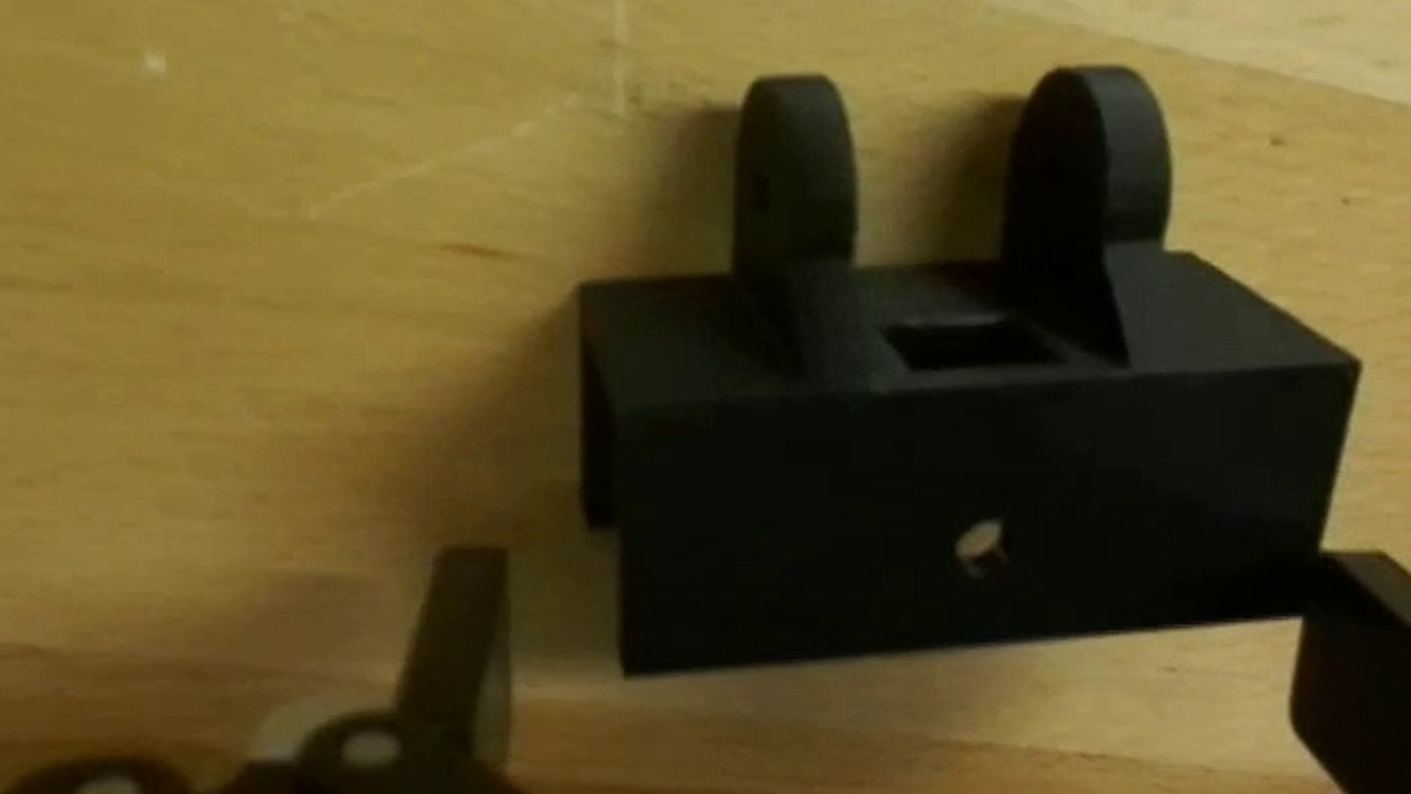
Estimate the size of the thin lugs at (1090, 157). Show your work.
True size ≈ 2.3 cm
Edge pixels: (1082, 291), (1097, 67)
Size in the image = √((1097 − 1082)² + (291 − 67)²) = 225 px
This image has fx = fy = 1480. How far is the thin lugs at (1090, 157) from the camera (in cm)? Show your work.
Depth = focal length × true size ÷ size in the image = 1480 × 2.3 ÷ 225 = 15.1 cm
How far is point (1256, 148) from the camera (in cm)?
17.6
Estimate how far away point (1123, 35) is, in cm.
16.7
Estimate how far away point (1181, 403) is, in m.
0.146
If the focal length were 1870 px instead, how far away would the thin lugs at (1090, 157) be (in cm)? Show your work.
Depth = focal length × true size ÷ size in the image = 1870 × 2.3 ÷ 225 = 19.1 cm
